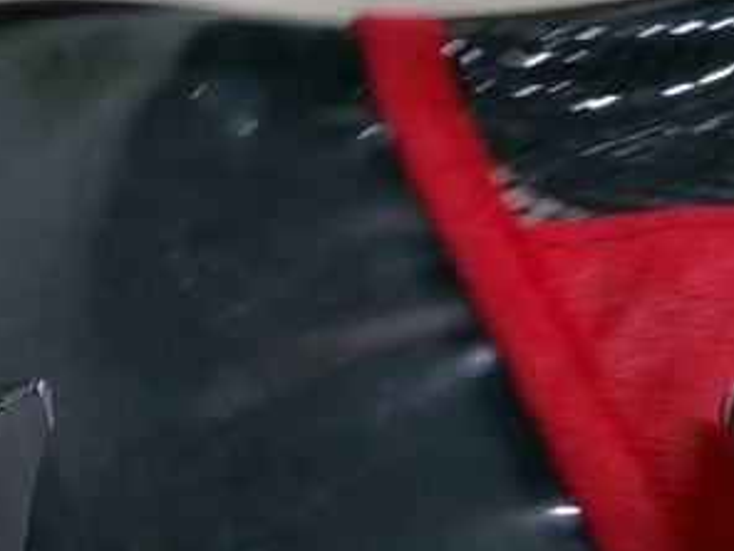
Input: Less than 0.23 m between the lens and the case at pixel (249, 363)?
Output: Yep.
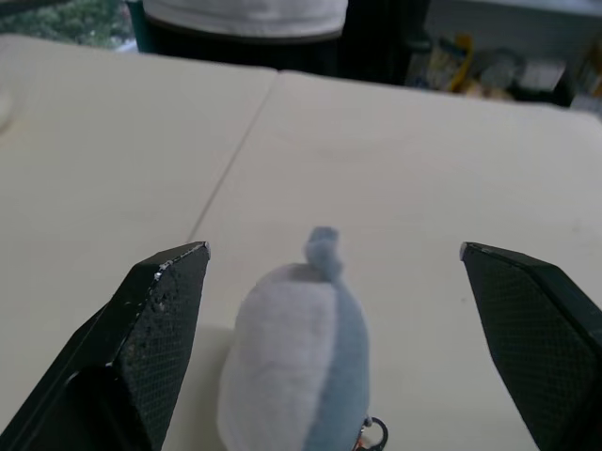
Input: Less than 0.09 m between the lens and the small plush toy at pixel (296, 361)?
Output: Nope.
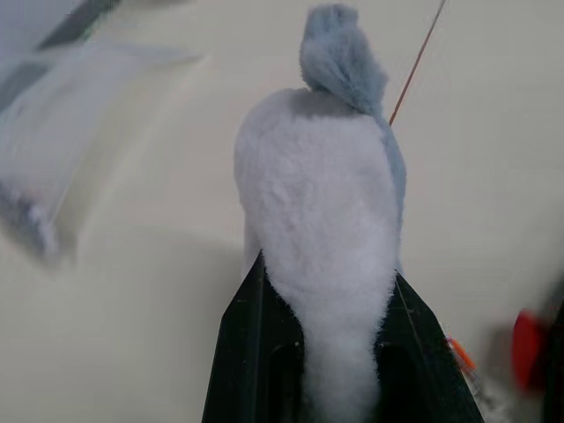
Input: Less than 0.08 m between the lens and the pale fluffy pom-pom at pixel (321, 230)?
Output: Yep.
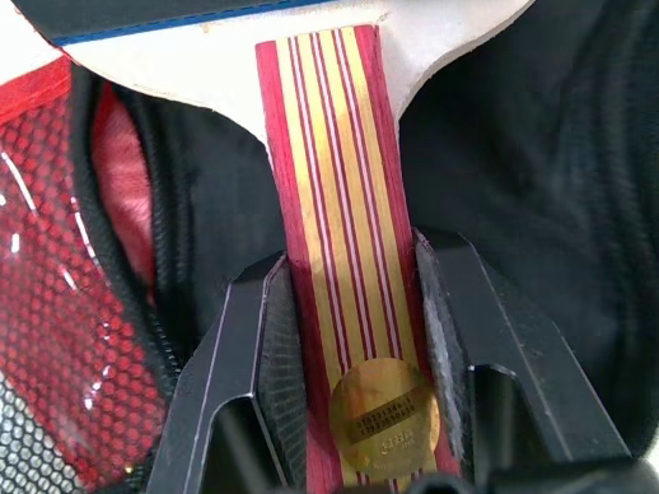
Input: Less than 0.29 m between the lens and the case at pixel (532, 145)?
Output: Yep.
